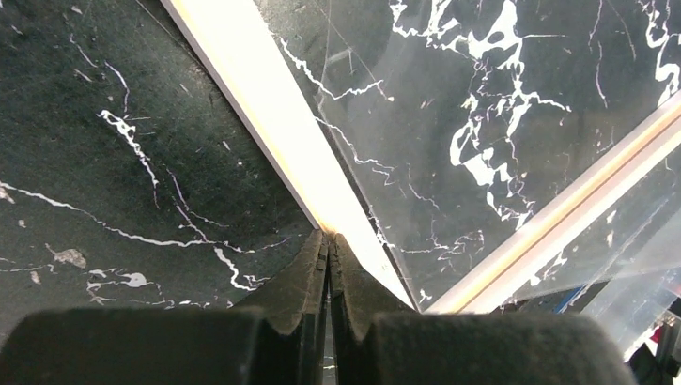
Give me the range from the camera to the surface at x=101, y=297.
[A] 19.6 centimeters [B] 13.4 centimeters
[B] 13.4 centimeters
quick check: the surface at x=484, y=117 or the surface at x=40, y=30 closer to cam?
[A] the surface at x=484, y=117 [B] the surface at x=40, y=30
[B] the surface at x=40, y=30
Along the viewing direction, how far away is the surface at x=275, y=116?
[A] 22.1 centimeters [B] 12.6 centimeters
[B] 12.6 centimeters
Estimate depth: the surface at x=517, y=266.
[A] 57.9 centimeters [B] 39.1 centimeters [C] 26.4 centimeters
[C] 26.4 centimeters
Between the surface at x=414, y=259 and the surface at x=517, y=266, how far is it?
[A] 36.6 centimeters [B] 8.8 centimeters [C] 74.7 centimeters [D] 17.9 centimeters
[B] 8.8 centimeters
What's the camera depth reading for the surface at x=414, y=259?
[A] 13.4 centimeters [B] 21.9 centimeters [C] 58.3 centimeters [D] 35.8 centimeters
[B] 21.9 centimeters
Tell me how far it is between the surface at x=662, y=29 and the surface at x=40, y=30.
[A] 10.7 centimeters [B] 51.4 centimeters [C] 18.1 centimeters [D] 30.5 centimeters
[D] 30.5 centimeters
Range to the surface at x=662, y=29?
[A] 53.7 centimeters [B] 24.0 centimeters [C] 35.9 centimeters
[B] 24.0 centimeters
